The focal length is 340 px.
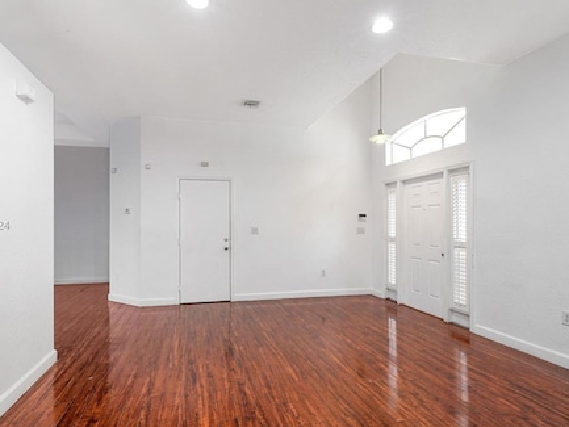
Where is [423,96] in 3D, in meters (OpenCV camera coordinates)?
(1.93, -1.62, 4.94)

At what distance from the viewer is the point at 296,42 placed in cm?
310

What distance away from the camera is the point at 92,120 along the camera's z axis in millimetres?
5186

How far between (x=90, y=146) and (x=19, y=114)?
5.45m

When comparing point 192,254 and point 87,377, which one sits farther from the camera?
point 192,254

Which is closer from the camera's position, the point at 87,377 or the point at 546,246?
the point at 87,377

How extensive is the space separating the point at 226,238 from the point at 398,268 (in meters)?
2.80

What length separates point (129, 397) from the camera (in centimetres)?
234

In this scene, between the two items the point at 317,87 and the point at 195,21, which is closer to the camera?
the point at 195,21

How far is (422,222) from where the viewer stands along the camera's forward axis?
501 cm

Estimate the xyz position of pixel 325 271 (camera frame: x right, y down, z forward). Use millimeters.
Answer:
(682, 1024, 5877)

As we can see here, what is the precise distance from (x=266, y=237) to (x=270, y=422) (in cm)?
365

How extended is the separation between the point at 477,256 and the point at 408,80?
2.82 m

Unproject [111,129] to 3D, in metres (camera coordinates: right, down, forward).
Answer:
(-2.92, -1.39, 5.47)

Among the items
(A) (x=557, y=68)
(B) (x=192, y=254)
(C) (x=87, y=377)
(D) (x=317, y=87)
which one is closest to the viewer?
(C) (x=87, y=377)

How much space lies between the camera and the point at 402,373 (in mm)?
2867

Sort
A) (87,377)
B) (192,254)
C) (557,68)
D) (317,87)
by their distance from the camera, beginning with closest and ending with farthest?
(87,377)
(557,68)
(317,87)
(192,254)

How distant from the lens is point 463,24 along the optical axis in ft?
9.57

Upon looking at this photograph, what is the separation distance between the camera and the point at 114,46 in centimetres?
304

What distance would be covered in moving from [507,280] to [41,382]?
4484mm

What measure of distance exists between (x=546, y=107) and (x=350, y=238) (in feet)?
10.8

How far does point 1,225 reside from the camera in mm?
2199

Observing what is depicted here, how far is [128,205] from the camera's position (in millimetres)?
5252
